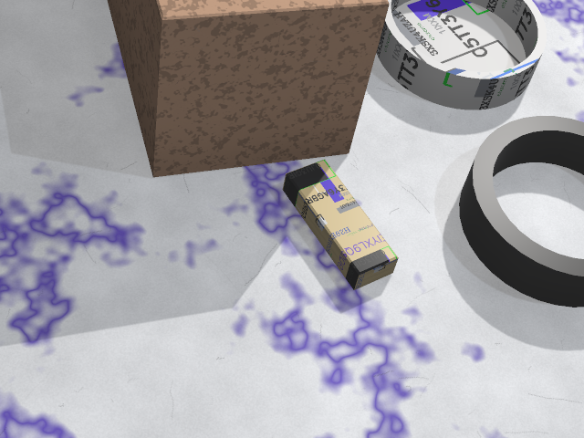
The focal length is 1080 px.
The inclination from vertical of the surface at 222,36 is 0 degrees.
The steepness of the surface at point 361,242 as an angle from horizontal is 0 degrees.
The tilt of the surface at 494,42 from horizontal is 0 degrees.
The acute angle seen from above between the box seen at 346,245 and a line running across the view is 59 degrees.
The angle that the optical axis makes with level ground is 52 degrees.
